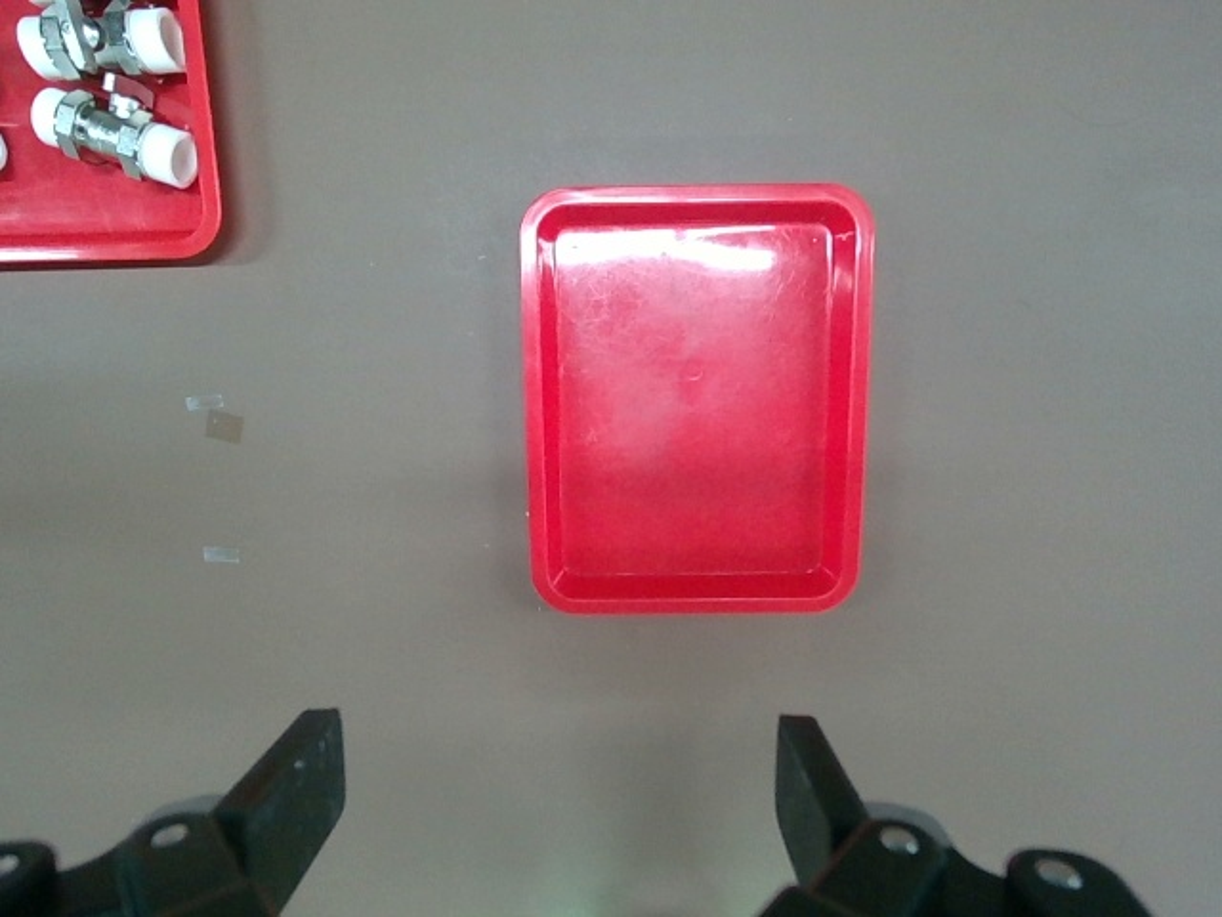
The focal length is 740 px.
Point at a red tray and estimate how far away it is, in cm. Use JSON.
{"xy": [697, 316], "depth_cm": 58.5}
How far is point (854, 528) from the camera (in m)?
0.588
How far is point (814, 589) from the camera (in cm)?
60.1
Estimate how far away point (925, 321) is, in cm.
58.3
